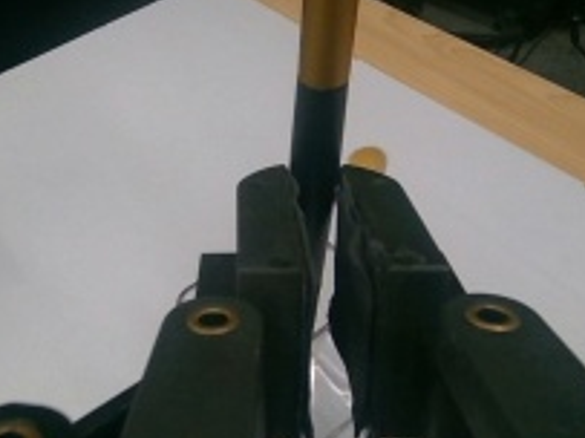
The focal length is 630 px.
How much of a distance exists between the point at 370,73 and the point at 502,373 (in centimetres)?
43.8

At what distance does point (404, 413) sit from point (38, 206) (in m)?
0.38

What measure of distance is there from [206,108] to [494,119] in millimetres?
213

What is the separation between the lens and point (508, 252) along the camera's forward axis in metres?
0.36

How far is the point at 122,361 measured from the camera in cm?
33.1

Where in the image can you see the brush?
(312, 139)

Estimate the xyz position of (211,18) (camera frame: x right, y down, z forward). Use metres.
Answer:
(-0.073, -0.180, 0.550)

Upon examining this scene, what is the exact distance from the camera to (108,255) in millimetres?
379

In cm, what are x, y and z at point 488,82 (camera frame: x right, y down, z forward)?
(15.3, -10.7, 49.3)

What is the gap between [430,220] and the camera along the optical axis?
38.1 cm

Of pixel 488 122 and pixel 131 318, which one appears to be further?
pixel 488 122

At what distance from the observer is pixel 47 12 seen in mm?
741

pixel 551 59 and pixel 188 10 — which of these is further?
pixel 551 59

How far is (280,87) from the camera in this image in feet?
1.57

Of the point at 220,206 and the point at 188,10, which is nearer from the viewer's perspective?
the point at 220,206

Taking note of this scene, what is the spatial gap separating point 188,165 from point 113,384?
16.1 centimetres

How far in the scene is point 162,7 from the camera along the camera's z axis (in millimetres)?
571

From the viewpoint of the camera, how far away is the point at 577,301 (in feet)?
1.11
